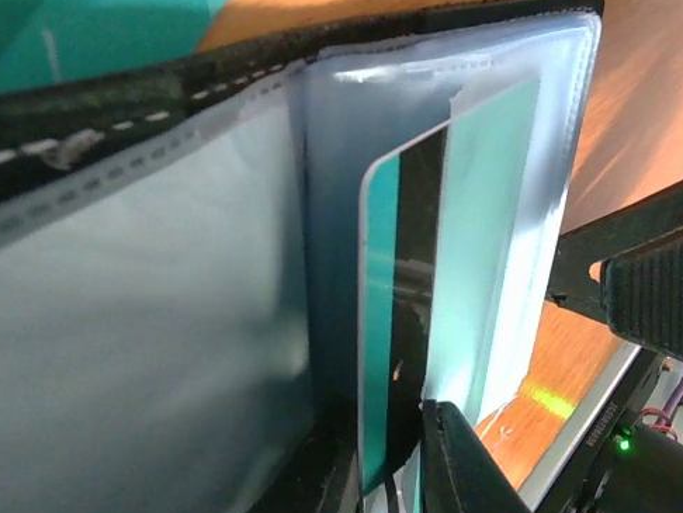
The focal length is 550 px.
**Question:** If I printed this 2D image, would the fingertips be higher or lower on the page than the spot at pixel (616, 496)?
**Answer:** higher

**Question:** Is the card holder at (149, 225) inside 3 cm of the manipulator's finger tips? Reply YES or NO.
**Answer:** NO

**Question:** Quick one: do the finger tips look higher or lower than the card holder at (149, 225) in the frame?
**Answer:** lower

